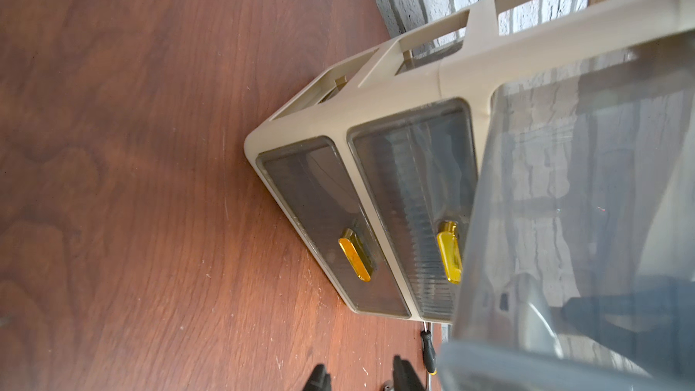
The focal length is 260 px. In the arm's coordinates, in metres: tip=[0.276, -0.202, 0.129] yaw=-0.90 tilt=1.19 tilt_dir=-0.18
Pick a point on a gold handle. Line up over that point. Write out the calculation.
Gold handle: at (351, 245)
Where the gripper would land: (186, 336)
Offset right in the image ~ 0.077 m
Offset up in the image ~ 0.052 m
Image right, in the arm's axes = (cos(yaw), sin(yaw)) = (cos(-0.90), sin(-0.90)) = (0.622, -0.783)
Image up, in the arm's axes = (-sin(yaw), cos(yaw)) = (0.783, 0.622)
Move = offset right * image right + offset up * image up = 0.077 * (0.622, -0.783) + 0.052 * (0.783, 0.622) = (0.089, -0.028) m
New position = tip + move = (0.276, -0.202) + (0.089, -0.028) = (0.365, -0.230) m
Distance to move = sqrt(0.089**2 + (-0.028)**2) = 0.093 m
Lined up already (within 0.02 m)? 0.093 >= 0.02, so no
